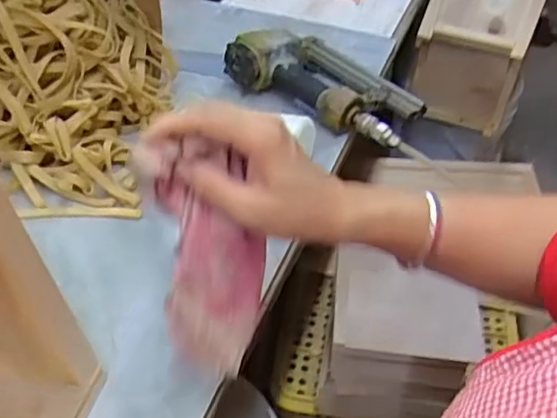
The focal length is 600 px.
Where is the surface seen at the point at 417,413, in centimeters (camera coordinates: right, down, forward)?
(20.1, 29.5, 83.9)

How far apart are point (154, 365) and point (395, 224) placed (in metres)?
0.26

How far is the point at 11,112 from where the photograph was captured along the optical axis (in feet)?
2.15

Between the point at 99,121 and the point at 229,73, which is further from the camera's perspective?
the point at 229,73

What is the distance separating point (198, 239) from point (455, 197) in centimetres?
18.4

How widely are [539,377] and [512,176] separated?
1.13 metres

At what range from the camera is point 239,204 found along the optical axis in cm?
39.3

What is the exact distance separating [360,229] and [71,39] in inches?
17.33

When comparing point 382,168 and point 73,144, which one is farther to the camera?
point 382,168

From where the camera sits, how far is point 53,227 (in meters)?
0.62

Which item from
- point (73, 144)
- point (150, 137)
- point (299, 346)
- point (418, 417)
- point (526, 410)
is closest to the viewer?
point (526, 410)

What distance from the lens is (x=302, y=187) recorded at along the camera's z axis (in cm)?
38.7

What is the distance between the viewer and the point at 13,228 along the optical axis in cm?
36.4

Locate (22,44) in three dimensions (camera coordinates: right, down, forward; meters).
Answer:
(-0.273, -0.174, 0.659)

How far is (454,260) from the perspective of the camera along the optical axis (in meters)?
0.43

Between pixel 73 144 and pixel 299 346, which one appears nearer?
pixel 73 144

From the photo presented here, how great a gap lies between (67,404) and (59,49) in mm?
405

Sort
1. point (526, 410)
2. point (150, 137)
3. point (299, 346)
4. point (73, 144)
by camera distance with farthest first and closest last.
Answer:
point (299, 346), point (73, 144), point (150, 137), point (526, 410)

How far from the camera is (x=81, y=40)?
684 mm

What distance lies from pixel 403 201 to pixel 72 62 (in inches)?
17.01

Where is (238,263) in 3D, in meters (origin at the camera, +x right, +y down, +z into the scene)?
(-0.028, 0.040, 0.424)

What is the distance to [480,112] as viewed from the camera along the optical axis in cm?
123.1

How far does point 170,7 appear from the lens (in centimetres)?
92.4
